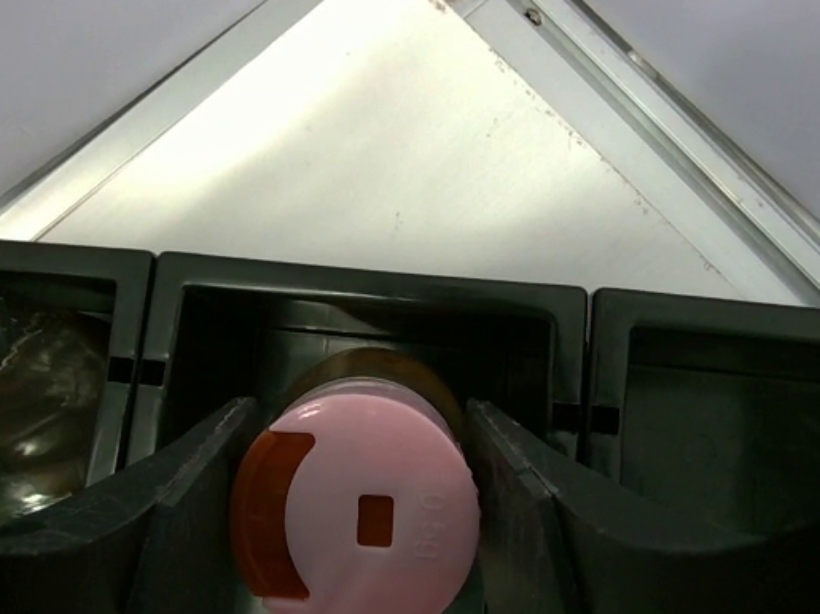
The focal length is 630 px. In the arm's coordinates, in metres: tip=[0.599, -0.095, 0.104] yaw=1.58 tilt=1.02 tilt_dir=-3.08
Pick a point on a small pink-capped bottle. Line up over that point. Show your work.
Small pink-capped bottle: pixel (355, 495)
Going straight down, the gripper lands at: (359, 412)
Offset right in the picture ≈ 0.003 m
Offset up in the picture ≈ -0.015 m
Picture right, in the arm's axes = (cos(yaw), sin(yaw)) = (cos(1.58), sin(1.58)) = (-0.009, 1.000)
Picture up, in the arm's axes = (-sin(yaw), cos(yaw)) = (-1.000, -0.009)
Move = offset right × picture right + offset up × picture up = 0.003 × (-0.009, 1.000) + (-0.015) × (-1.000, -0.009) = (0.015, 0.003) m
Goal = tip + move = (0.599, -0.095) + (0.015, 0.003) = (0.614, -0.092) m
Length of the move = √(0.015² + 0.003²) = 0.015 m
Lined up before the move (within 0.02 m)? 0.015 < 0.02, so yes
